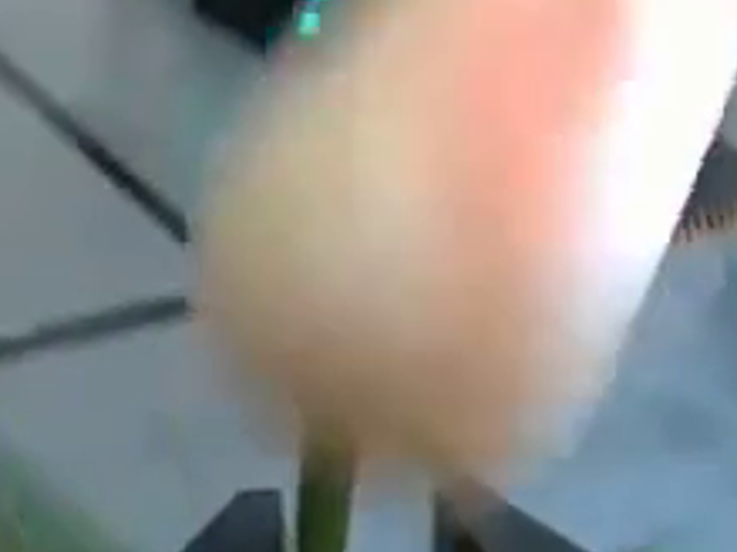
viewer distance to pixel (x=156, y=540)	1.59 m
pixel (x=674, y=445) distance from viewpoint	2.20 m
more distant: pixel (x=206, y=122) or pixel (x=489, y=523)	Pixel (x=206, y=122)
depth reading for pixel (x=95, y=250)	2.18 m
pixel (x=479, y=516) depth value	0.09 m
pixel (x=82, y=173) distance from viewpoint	2.43 m
